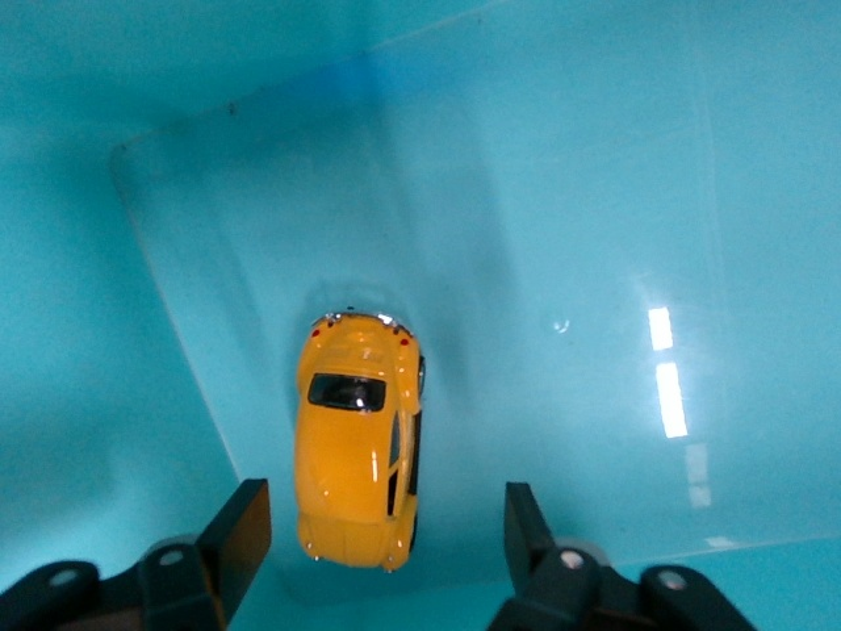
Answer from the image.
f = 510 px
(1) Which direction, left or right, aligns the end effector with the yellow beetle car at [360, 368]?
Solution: left
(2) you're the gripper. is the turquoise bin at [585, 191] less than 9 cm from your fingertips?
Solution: no
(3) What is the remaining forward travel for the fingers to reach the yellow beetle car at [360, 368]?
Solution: 0.012 m
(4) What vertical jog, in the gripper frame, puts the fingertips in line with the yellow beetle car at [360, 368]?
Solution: up 0.042 m
